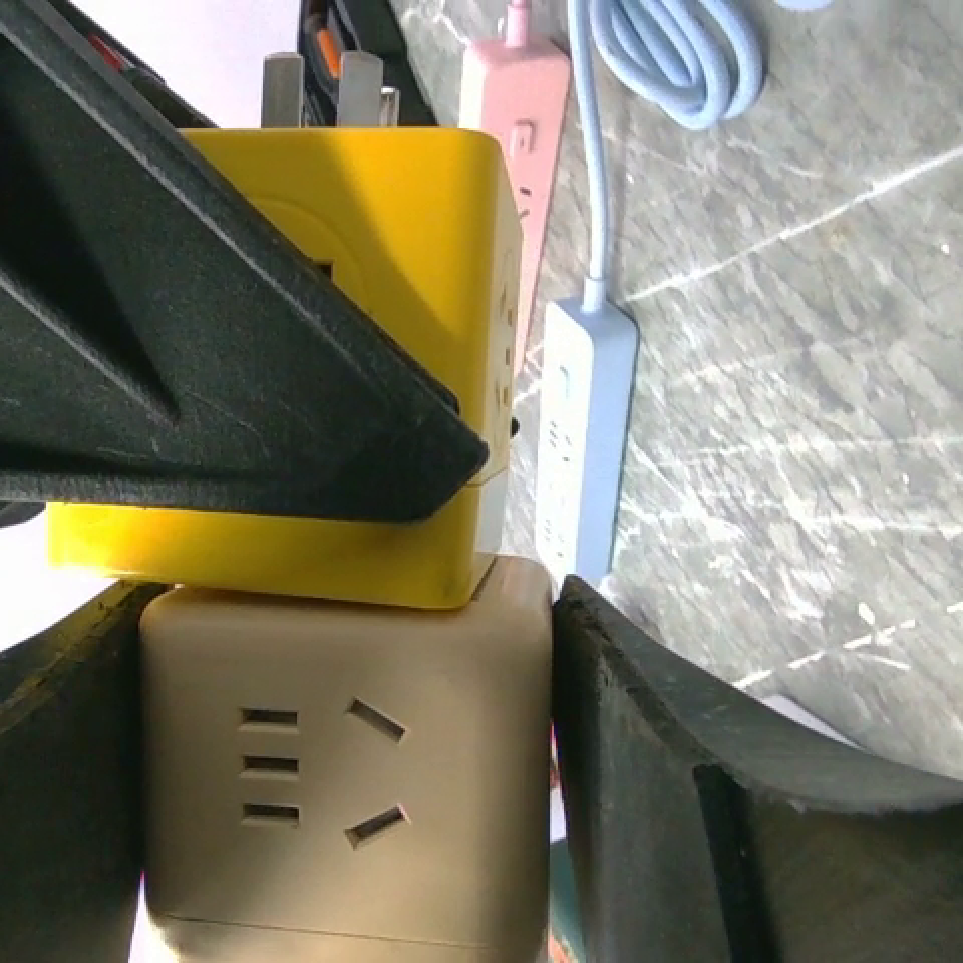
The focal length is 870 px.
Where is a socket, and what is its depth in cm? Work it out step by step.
Position in the image: (348, 751)
Endpoints: (149, 760), (548, 760)
Apparent span = 548 - 149 = 399 px
Physical span ≈ 5.3 cm
Distance = focal length * physical span / apparent span = 870 * 5.3 / 399 = 11.6 cm
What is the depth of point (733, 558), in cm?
38.5
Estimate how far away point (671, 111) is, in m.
0.317
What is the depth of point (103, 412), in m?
0.104
